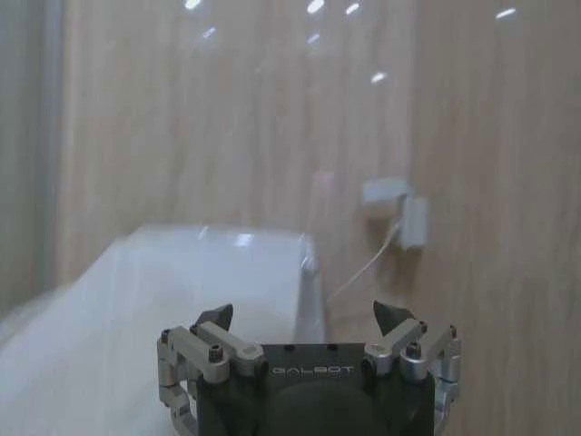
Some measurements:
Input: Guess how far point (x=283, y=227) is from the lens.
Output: Approximately 867 mm.
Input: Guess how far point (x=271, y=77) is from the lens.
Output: Approximately 897 mm.
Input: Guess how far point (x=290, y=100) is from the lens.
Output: Approximately 892 mm.
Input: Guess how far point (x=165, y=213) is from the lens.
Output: Approximately 877 mm.
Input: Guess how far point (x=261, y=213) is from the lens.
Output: Approximately 878 mm.
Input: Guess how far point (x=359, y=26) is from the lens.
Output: Approximately 881 mm.
